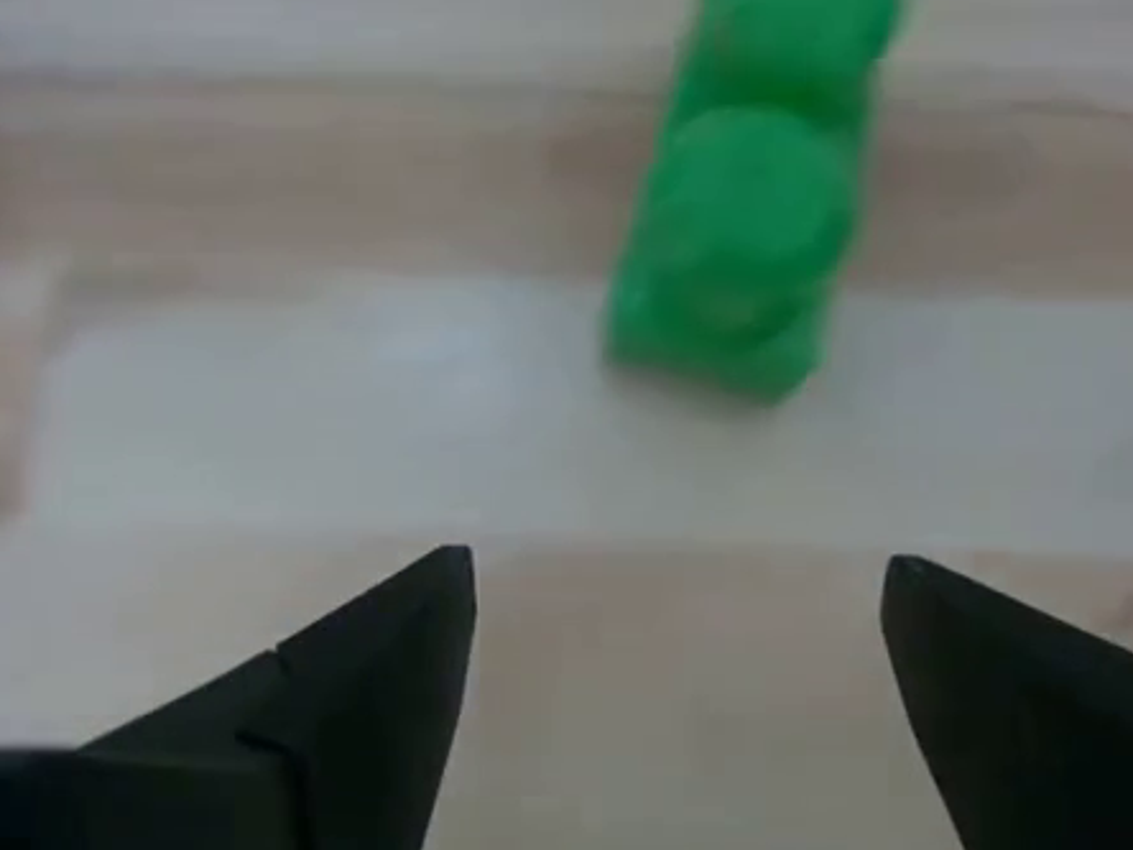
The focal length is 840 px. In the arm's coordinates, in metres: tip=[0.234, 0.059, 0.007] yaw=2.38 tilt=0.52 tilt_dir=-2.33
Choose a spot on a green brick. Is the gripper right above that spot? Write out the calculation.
Green brick: pixel (748, 215)
Where the gripper would land: (671, 582)
Error right in the image ≈ 0.008 m
Error up in the image ≈ 0.048 m
Image right, in the arm's axes = (cos(yaw), sin(yaw)) = (cos(2.38), sin(2.38)) = (-0.724, 0.690)
Image up, in the arm's axes = (-sin(yaw), cos(yaw)) = (-0.690, -0.724)
Move = error right × image right + error up × image up = 0.008 × (-0.724, 0.690) + 0.048 × (-0.690, -0.724) = (-0.039, -0.029) m
New position = tip + move = (0.234, 0.059) + (-0.039, -0.029) = (0.195, 0.030) m
Length of the move = √((-0.039)² + (-0.029)²) = 0.049 m
Lined up (within 0.02 m)? 0.049 ≥ 0.02, so no
